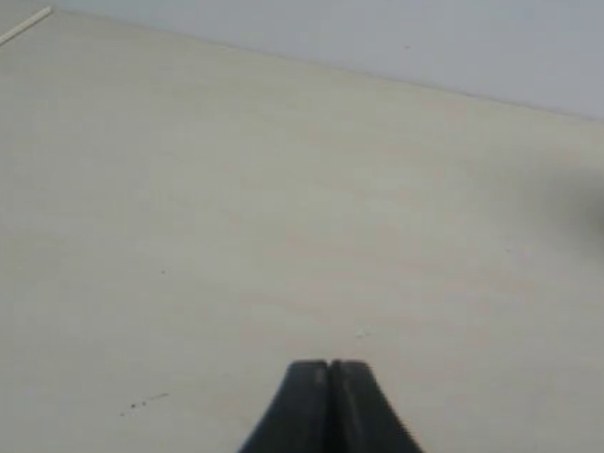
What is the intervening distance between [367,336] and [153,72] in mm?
347

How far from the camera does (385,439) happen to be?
8.9cm

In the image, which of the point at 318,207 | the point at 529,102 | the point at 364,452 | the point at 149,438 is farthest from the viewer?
the point at 529,102

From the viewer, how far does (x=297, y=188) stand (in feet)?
1.63

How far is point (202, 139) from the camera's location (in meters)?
0.54

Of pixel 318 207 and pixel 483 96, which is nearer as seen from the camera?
pixel 318 207

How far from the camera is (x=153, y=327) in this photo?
1.217 feet

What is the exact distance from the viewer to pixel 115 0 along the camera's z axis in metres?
0.68

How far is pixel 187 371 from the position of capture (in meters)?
0.35

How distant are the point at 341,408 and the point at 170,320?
0.952 ft

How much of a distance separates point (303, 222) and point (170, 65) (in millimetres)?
255

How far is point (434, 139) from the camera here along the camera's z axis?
587 millimetres

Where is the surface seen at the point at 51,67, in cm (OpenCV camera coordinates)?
(-21.1, -13.5, 60.1)

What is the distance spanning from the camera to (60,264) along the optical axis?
40.3cm

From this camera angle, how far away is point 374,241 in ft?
1.50

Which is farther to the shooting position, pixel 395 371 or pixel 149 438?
pixel 395 371

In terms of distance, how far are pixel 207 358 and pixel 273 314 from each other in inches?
1.92

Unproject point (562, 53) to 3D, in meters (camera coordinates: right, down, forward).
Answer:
(0.240, -0.160, 0.636)

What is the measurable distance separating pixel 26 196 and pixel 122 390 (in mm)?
175

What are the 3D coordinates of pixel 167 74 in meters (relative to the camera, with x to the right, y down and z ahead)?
(-0.118, -0.134, 0.620)

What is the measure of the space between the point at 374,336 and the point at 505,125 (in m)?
0.32

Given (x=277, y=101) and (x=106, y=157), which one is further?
(x=277, y=101)

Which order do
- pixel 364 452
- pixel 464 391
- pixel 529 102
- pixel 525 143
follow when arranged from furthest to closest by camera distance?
1. pixel 529 102
2. pixel 525 143
3. pixel 464 391
4. pixel 364 452
